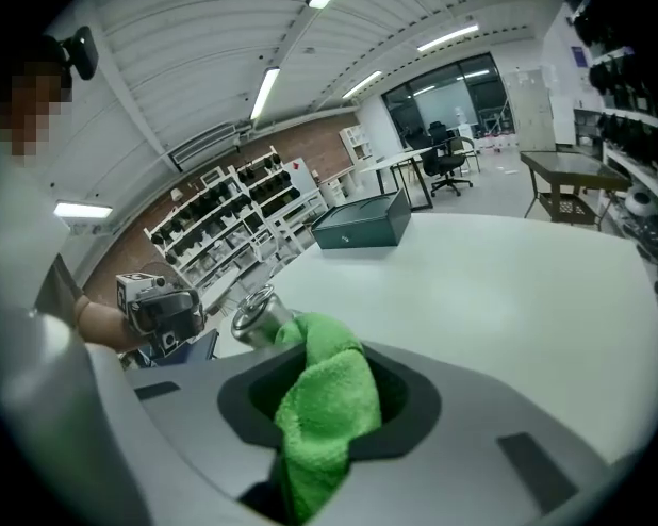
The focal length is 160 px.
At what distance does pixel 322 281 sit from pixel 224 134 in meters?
3.743

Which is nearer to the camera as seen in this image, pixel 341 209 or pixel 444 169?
pixel 341 209

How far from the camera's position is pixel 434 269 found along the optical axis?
0.229 meters

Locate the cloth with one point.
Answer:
[322,413]

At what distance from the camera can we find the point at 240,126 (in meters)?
2.597

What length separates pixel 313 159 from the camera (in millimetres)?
4050

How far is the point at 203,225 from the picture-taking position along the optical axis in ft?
8.468

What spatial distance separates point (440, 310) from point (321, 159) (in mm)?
5050

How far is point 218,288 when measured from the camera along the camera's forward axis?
115.2cm

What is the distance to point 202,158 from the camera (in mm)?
2489

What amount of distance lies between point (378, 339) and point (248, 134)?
4.301 metres

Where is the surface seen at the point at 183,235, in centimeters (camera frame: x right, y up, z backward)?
(-268.8, 49.5, -238.0)

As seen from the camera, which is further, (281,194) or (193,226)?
(281,194)

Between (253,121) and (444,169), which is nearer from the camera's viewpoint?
(444,169)

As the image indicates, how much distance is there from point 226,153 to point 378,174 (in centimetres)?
339.6

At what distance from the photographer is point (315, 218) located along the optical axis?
244.4cm

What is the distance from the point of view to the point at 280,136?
344.9 centimetres

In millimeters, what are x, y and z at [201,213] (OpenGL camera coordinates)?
(-2402, 927, -2522)
